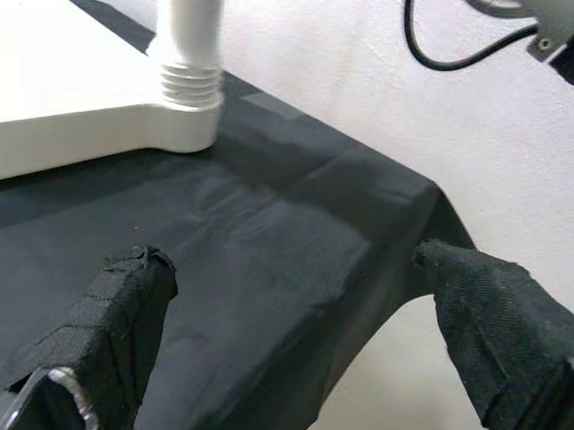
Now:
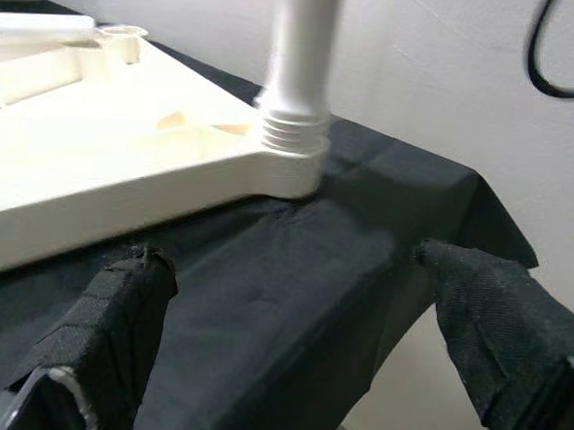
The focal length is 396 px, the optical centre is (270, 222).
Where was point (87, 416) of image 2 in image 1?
on the gripper
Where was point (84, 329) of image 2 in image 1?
on the gripper
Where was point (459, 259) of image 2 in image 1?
on the gripper
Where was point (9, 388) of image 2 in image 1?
on the gripper
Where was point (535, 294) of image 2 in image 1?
on the gripper
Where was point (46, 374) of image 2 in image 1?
on the gripper
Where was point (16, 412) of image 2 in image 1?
on the gripper
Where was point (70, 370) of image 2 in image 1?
on the gripper
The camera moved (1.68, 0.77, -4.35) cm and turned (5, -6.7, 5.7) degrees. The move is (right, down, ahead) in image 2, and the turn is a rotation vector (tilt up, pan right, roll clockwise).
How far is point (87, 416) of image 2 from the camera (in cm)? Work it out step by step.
In image 1: it moves with the camera, so can't triangulate
Depth ≈ 6.3 cm
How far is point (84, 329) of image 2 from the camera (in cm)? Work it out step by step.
In image 1: it moves with the camera, so can't triangulate
Depth ≈ 6.5 cm
